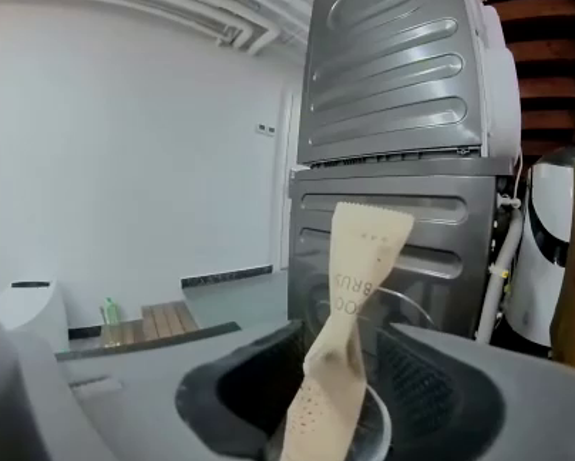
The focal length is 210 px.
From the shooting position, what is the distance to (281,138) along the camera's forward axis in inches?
86.71

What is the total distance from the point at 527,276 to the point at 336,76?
1.108m

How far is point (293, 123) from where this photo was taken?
223.9cm

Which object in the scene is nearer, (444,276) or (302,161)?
(444,276)

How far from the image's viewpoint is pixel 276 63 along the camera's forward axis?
6.550 ft

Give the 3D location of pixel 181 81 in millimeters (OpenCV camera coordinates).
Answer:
(-977, -1244, 1599)

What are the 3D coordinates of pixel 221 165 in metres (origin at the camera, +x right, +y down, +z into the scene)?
(-0.620, -0.582, 1.941)

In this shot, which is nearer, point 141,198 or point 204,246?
point 141,198

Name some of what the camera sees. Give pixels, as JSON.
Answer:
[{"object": "tan paper wrapper", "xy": [339, 337]}]

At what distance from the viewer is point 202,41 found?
1.582 metres

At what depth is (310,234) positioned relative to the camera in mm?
582

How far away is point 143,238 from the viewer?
1.681m

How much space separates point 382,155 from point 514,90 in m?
0.295

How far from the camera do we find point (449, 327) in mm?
304

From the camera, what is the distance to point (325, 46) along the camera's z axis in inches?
19.14

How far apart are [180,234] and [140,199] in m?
0.428

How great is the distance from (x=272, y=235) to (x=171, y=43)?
208.4 cm

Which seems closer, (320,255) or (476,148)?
(476,148)
